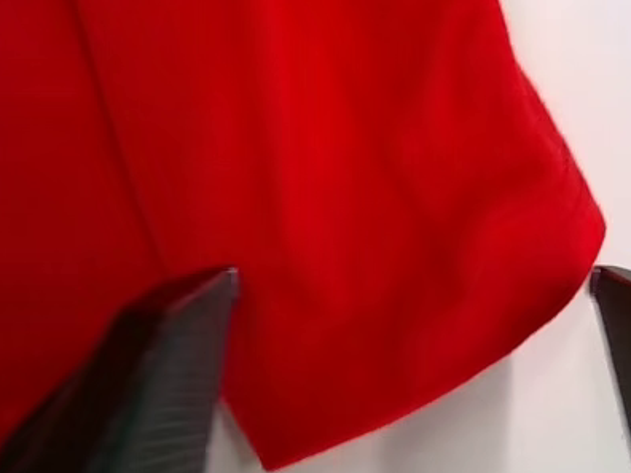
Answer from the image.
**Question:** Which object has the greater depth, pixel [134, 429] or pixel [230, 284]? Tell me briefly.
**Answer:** Pixel [230, 284] is further away.

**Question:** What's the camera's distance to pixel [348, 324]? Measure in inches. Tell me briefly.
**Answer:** Looks like 3.8 in.

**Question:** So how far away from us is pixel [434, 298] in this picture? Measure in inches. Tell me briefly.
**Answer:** Maybe 3.9 in.

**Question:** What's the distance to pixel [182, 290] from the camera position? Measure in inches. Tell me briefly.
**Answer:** The depth is 3.5 in.

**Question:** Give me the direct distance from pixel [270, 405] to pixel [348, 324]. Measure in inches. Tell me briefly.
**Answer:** 0.7 in or so.

